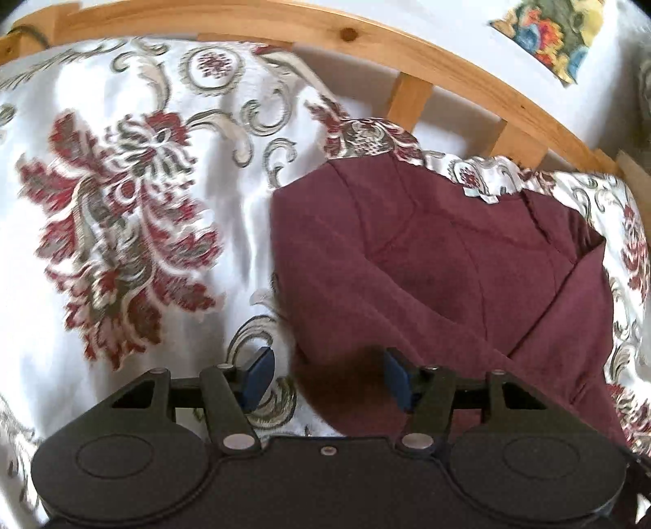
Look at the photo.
Estimate the distance that separates point (534, 414) and point (562, 373).
Options: 139 millimeters | 905 millimeters | 259 millimeters | 484 millimeters
=> 259 millimeters
From the camera's point of view, which is nearer: point (540, 206) or point (304, 314)?
Options: point (304, 314) | point (540, 206)
=> point (304, 314)
Point (313, 261) from point (444, 334), distance?
Options: 106 millimeters | 23 millimeters | 49 millimeters
=> 106 millimeters
How far away does point (516, 144) sit from the point where this was shot?
Options: 1369 millimeters | 397 millimeters | 2540 millimeters | 737 millimeters
=> 397 millimeters
Point (444, 334) nearer to the lens than point (534, 414)?
Options: Yes | No
=> No
